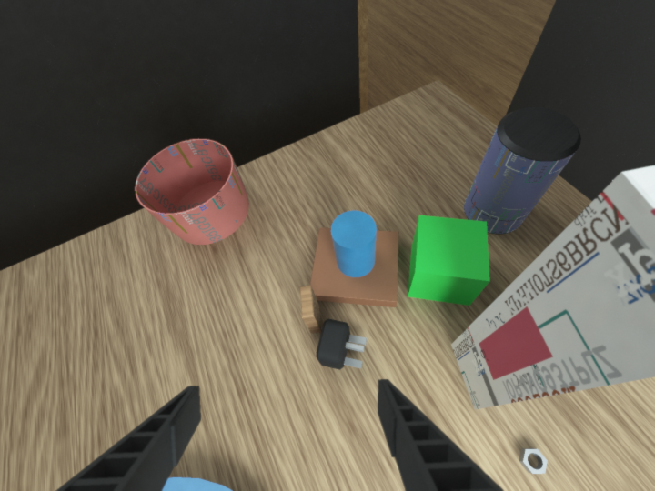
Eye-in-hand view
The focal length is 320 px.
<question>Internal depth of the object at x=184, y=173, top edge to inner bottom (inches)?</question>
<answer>2.8</answer>
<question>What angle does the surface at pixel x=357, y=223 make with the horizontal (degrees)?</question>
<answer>0</answer>
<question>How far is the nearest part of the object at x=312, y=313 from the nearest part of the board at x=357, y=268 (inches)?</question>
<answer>0.2</answer>
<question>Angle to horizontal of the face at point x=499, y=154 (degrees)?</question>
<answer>90</answer>
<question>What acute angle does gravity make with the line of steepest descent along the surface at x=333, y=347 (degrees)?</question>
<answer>89</answer>
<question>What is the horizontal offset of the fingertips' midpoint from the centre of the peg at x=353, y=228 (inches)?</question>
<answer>6.0</answer>
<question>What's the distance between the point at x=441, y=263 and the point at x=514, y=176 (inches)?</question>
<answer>4.0</answer>
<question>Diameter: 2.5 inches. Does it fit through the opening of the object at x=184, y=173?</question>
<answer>yes</answer>
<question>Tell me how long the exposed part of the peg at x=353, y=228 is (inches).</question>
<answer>2.5</answer>
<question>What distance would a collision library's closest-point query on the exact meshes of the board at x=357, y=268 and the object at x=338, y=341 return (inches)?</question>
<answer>1.1</answer>
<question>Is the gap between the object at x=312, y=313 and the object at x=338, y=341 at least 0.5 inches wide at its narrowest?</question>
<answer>no</answer>
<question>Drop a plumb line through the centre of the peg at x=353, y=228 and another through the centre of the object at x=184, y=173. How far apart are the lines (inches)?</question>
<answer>8.4</answer>
